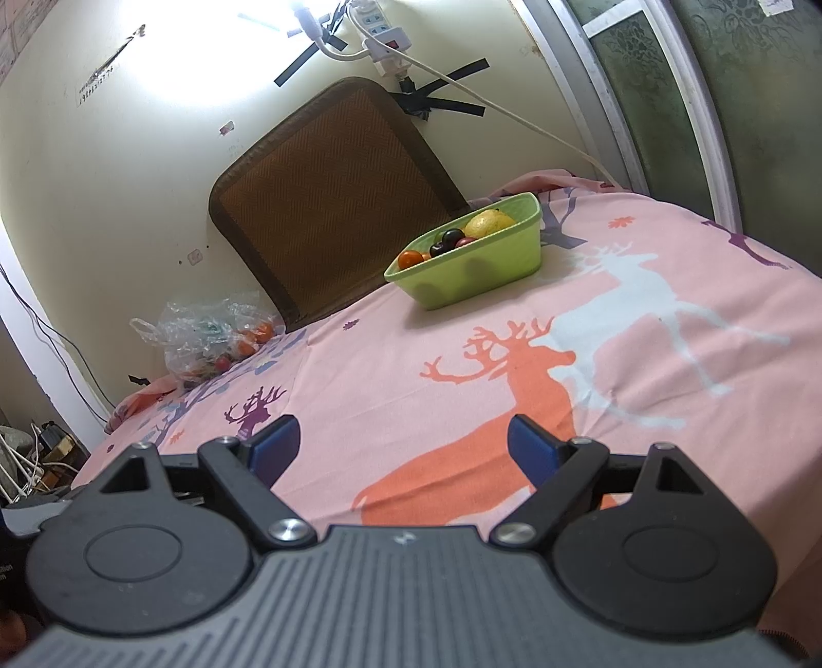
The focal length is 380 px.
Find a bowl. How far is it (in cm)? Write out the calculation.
Location: (468, 267)
Edge pixels: (395, 284), (539, 228)
Apparent span = sqrt((539 - 395)^2 + (284 - 228)^2) = 155 px
Physical span ≈ 15.1 cm
Depth = focal length * physical span / apparent span = 380 * 15.1 / 155 = 37.0 cm
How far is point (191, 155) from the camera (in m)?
0.59
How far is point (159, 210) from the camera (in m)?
0.63
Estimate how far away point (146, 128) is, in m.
0.56
